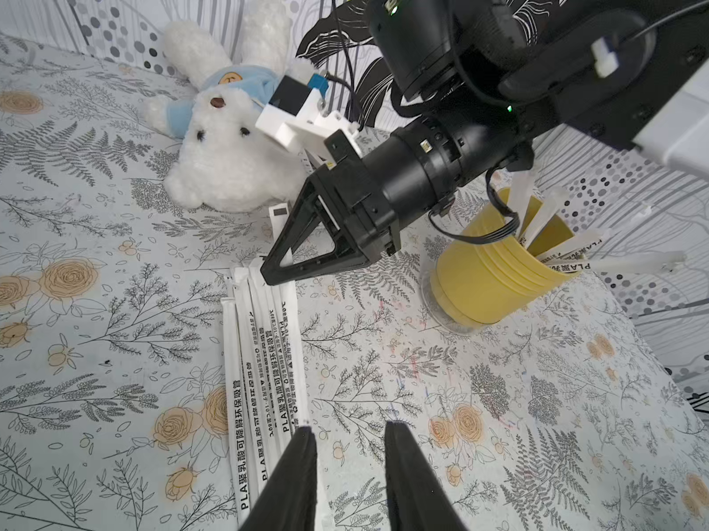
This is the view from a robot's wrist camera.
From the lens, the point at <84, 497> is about 7.9 in away.
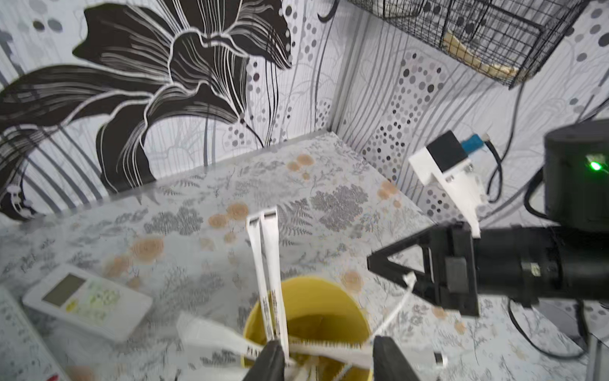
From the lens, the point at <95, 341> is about 12.7 in away.
